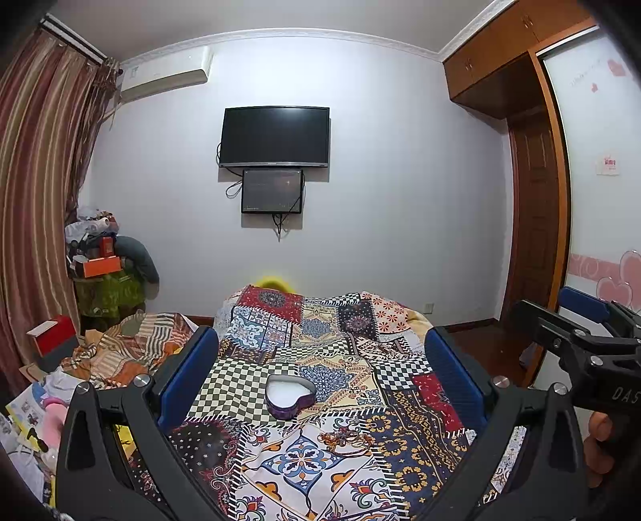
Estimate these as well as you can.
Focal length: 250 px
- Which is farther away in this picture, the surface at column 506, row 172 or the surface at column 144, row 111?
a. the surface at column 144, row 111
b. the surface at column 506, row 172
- b
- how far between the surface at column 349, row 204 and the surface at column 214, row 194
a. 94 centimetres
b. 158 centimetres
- a
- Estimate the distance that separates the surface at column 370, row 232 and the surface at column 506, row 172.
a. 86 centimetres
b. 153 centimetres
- b
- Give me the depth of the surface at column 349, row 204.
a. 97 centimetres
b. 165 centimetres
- b
